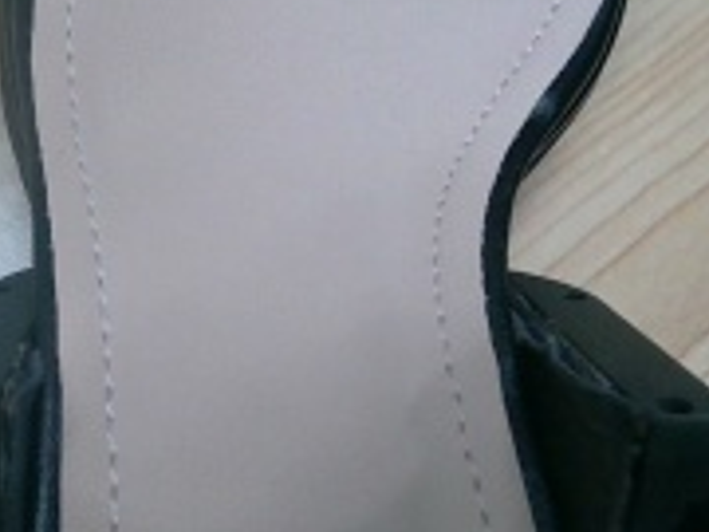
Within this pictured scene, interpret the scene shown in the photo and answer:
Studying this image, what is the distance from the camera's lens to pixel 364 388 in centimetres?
8.4

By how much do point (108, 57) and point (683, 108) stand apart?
0.110 meters

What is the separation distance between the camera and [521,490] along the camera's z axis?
3.27 inches

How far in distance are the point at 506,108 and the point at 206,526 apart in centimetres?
5.7

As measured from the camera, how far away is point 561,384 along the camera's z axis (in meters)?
0.088

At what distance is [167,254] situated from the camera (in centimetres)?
8.6

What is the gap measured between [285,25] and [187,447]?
0.048 m

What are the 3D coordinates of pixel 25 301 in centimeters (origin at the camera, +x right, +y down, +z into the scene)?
(-3.6, 0.4, 9.0)

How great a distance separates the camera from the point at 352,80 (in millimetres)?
96

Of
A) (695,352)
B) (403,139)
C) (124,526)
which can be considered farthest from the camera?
(695,352)

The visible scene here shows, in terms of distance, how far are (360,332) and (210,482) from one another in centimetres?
2.1

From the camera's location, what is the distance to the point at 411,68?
0.099m

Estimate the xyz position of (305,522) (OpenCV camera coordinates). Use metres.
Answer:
(-0.005, 0.023, 0.077)

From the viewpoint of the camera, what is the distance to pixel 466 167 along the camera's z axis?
0.096 meters

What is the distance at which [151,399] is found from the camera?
0.262 ft

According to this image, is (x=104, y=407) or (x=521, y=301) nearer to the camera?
(x=104, y=407)

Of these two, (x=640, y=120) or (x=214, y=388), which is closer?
(x=214, y=388)

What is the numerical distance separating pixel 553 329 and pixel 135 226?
0.147 ft

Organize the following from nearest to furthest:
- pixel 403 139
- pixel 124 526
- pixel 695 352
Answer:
pixel 124 526 < pixel 403 139 < pixel 695 352

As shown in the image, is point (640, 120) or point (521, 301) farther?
point (640, 120)

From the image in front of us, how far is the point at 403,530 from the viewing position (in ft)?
0.256

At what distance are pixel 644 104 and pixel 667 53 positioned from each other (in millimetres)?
12

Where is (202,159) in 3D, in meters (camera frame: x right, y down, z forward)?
(-0.016, -0.011, 0.089)
